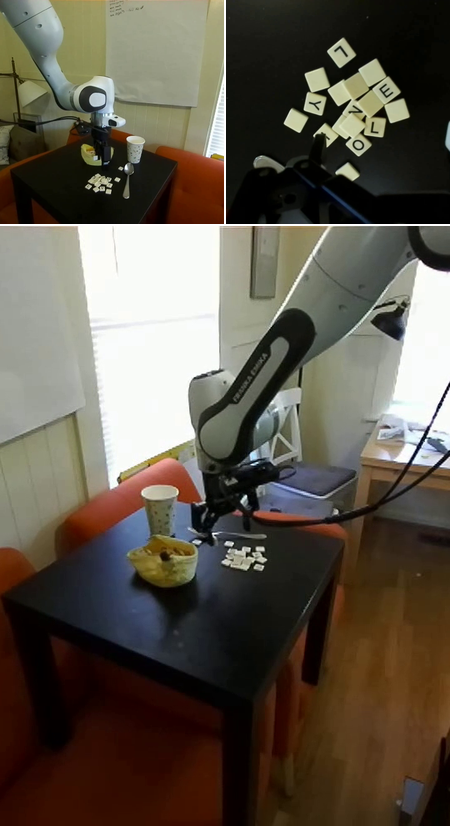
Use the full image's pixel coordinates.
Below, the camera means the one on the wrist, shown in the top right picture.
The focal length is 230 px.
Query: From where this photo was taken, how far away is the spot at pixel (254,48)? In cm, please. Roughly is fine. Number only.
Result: 21
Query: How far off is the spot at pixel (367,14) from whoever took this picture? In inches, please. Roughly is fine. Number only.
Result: 7
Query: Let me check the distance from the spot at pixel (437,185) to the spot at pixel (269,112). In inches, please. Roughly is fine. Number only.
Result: 7
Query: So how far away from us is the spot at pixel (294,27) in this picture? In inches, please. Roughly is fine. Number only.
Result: 8
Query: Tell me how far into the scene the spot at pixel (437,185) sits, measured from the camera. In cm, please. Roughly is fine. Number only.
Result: 22
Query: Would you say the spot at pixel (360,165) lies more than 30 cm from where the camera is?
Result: Nope
